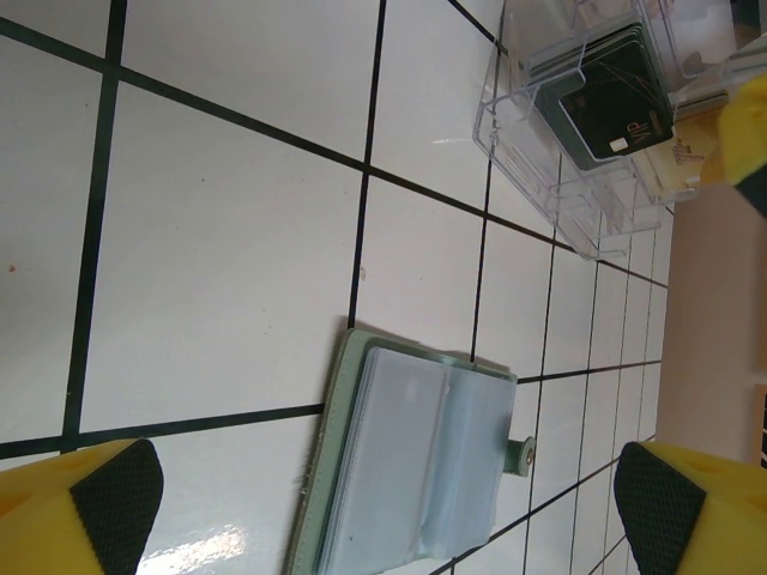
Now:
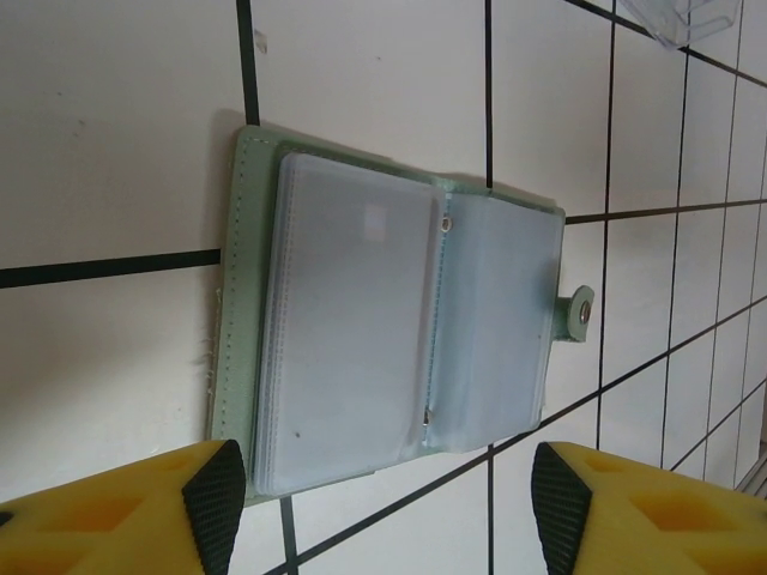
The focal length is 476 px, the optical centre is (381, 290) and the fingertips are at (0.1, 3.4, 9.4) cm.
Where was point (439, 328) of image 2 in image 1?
[436, 462]
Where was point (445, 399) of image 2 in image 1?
[434, 517]
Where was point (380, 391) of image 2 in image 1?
[399, 509]
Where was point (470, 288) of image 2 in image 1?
[458, 434]
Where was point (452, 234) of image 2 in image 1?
[450, 394]
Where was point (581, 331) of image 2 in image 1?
[526, 469]
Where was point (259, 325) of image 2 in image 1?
[338, 458]
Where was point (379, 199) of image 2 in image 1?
[415, 375]
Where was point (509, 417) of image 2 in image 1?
[473, 532]
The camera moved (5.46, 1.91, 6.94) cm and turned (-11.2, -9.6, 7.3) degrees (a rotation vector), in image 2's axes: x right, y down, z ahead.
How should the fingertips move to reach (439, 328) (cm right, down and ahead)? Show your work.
Same point in image 1: (436, 462)
Lens distortion: small
With the camera's turn undone = (436, 462) rotated by (11.2, 9.6, -7.3) degrees = (530, 354)
Parallax in x = 530 - 439 = 91 px
Pixels from centre = 530 - 381 = 149 px
Depth = (focal length * move right - pixels from centre * move ahead) / parallax = (476 * 5.46 - 149 * 6.94) / 91 = (2598.96 - 1034.06) / 91 = 1564.9 / 91 = 17.2 cm
Right of the camera = (x - centre x) * depth / focal length = (439 - 381) * 17.2 / 476 = 2.1 cm
Down from the camera = (y - centre y) * depth / focal length = (328 - 290) * 17.2 / 476 = 1.4 cm
Offset = (right, down, depth) - fingertips = (2.1, 1.4, 17.2) - (0.1, 3.4, 9.4) = (2.0, -2.0, 7.8) cm
If I closed now, would that point be between the fingertips? no
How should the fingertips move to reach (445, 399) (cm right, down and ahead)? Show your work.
Same point in image 1: (434, 517)
Lens distortion: small
With the camera's turn undone = (434, 517) rotated by (11.2, 9.6, -7.3) degrees = (533, 404)
Parallax in x = 533 - 445 = 88 px
Pixels from centre = 533 - 381 = 152 px
Depth = (focal length * move right - pixels from centre * move ahead) / parallax = (476 * 5.46 - 152 * 6.94) / 88 = (2598.96 - 1054.88) / 88 = 1544.08 / 88 = 17.5 cm
Right of the camera = (x - centre x) * depth / focal length = (445 - 381) * 17.5 / 476 = 2.4 cm
Down from the camera = (y - centre y) * depth / focal length = (399 - 290) * 17.5 / 476 = 4.0 cm
Offset = (right, down, depth) - fingertips = (2.4, 4.0, 17.5) - (0.1, 3.4, 9.4) = (2.3, 0.6, 8.1) cm
If I closed now, would that point be between the fingertips? no
